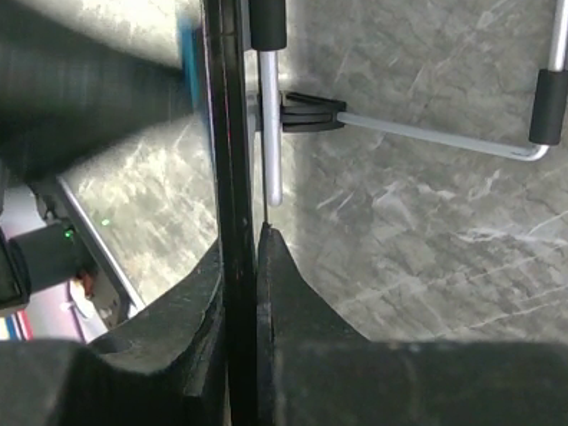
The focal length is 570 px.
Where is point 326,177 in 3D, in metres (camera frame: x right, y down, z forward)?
(0.022, -0.019, 0.298)

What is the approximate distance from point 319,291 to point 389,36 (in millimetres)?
153

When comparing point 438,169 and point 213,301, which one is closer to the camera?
point 213,301

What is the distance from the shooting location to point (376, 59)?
0.824 feet

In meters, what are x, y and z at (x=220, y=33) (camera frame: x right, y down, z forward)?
(-0.010, -0.027, 0.083)

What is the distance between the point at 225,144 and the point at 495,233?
0.176 m

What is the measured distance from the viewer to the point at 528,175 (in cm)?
21.6

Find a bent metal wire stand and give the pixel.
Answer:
(406, 125)

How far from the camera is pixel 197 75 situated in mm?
189

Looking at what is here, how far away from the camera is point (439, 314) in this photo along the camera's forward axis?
0.884ft

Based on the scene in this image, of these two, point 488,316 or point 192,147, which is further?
point 192,147

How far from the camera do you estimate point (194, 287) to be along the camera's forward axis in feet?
0.330

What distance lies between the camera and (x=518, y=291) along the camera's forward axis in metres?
0.235

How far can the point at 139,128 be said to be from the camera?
19.3 centimetres

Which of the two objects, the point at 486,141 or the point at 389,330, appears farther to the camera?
the point at 389,330

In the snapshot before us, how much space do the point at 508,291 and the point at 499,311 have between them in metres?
0.011

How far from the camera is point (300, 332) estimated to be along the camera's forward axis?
0.267 feet

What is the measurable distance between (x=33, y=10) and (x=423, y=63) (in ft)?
0.498
